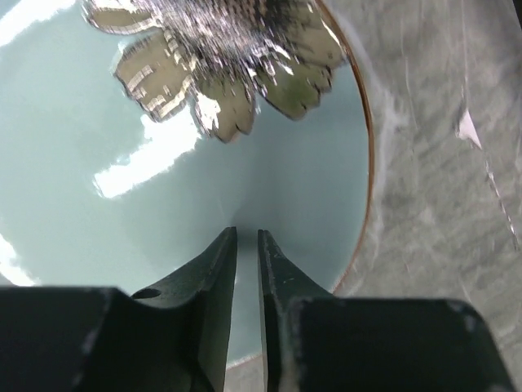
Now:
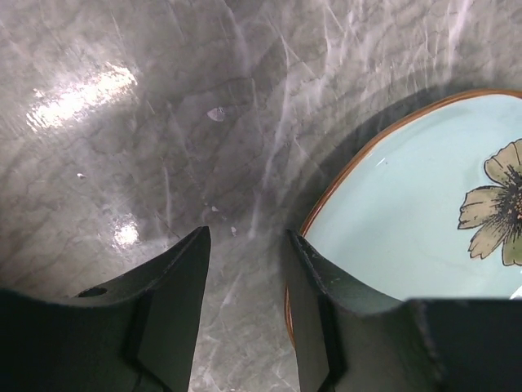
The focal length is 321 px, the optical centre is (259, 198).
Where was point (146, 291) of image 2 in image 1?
on the gripper
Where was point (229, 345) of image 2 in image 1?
out of view
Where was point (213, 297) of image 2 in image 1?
out of view
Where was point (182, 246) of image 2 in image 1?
on the gripper
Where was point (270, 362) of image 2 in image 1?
out of view
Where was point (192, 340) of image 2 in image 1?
on the gripper
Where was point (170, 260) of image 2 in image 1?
on the gripper
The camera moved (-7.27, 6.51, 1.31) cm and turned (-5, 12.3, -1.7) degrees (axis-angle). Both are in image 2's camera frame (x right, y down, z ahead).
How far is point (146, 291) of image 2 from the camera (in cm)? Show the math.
Match in image 1: it moves with the camera, so can't triangulate
Depth ≈ 7.6 cm
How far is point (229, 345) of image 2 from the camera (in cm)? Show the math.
Match in image 1: out of view, so can't triangulate
Depth ≈ 19.6 cm
